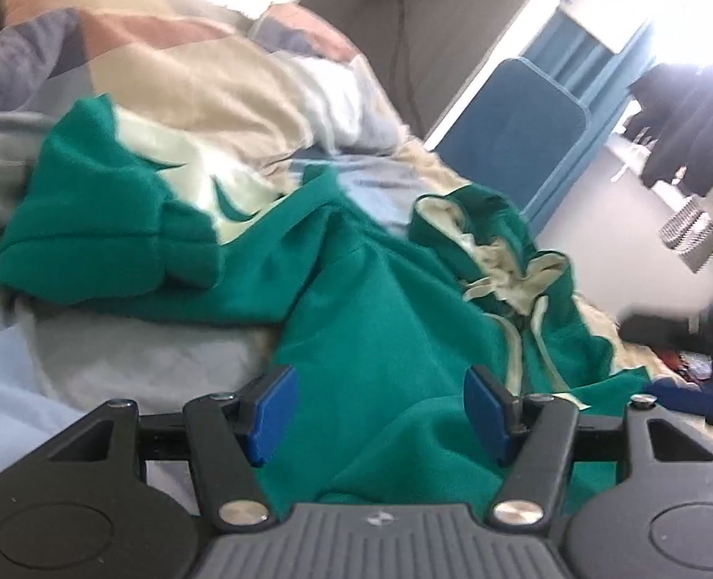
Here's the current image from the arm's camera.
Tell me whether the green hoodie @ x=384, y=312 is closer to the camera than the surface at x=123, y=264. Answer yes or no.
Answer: No.
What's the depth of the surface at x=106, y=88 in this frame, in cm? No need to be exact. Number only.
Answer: 38
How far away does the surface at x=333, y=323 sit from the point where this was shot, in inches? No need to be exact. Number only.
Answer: 12
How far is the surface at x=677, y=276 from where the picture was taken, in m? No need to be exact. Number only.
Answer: 2.32
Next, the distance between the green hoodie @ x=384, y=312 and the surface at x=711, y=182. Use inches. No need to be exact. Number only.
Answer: 65
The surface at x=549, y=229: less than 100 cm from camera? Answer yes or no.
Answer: No.
